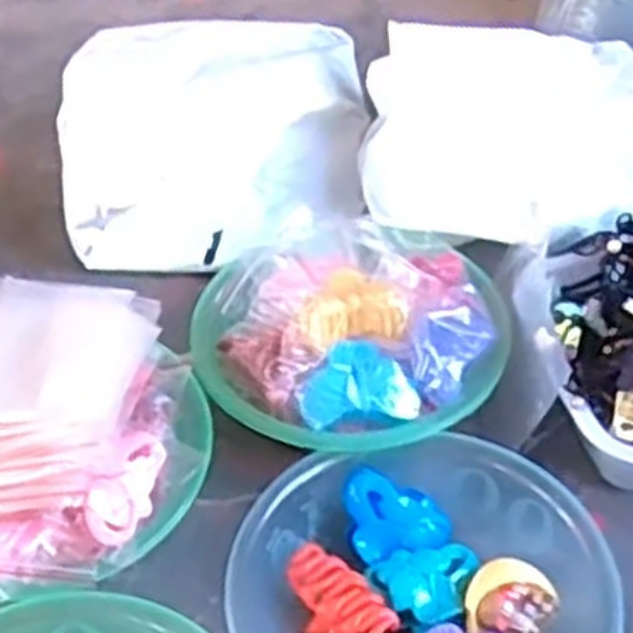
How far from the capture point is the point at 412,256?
2.739ft

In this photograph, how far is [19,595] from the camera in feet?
2.100

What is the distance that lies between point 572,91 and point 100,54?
18.12 inches

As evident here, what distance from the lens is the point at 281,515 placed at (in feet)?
2.302

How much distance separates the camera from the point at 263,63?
1037 millimetres

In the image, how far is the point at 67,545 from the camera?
26.53 inches

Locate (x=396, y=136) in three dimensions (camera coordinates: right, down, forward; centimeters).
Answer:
(7.3, -16.4, 97.2)

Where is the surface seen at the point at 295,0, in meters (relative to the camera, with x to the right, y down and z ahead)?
(-0.026, -0.391, 1.320)

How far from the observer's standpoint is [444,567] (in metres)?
0.691

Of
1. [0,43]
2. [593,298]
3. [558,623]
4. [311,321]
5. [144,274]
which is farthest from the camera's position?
[0,43]

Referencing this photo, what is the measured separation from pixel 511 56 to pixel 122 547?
0.621 m

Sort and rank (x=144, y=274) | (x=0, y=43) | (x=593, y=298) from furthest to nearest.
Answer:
(x=0, y=43) → (x=144, y=274) → (x=593, y=298)

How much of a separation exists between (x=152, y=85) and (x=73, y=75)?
93 millimetres

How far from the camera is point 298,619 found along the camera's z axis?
2.273 feet

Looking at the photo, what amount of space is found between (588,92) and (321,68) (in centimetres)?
25.8

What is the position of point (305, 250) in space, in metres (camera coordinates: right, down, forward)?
(-0.009, -0.053, 0.848)

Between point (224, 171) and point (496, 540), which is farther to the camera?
point (224, 171)

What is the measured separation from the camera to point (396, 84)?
0.991 meters

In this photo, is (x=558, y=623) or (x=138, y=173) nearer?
(x=558, y=623)

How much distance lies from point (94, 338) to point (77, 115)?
0.350 m

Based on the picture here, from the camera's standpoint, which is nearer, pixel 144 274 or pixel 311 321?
pixel 311 321

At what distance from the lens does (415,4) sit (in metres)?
1.369
